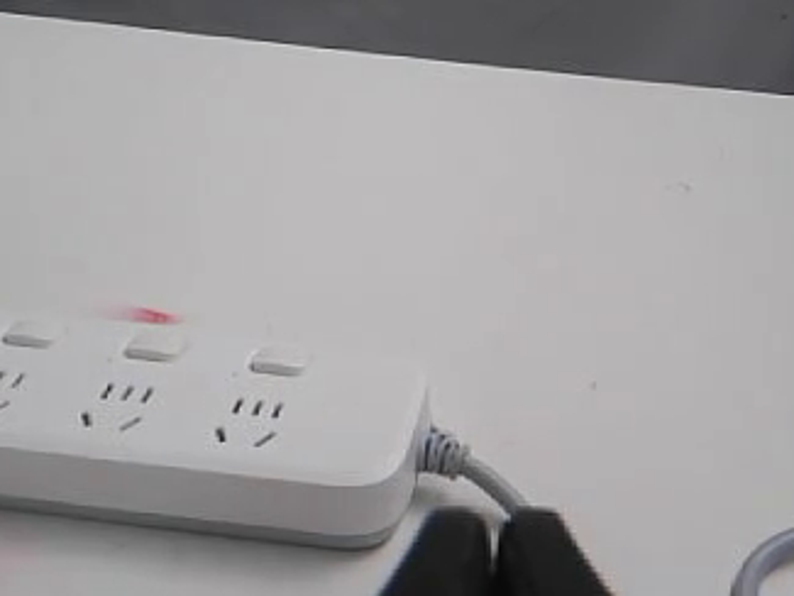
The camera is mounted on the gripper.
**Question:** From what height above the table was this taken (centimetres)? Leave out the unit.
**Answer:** 26.5

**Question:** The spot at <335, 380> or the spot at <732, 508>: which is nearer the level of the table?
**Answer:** spot at <732, 508>

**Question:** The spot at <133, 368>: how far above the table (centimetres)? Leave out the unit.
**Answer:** 2.8

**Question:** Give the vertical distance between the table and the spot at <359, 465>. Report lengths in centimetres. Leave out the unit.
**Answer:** 2.5

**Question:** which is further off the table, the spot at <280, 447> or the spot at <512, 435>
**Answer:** spot at <280, 447>

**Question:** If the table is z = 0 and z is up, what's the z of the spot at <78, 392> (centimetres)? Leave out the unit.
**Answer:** 2.7

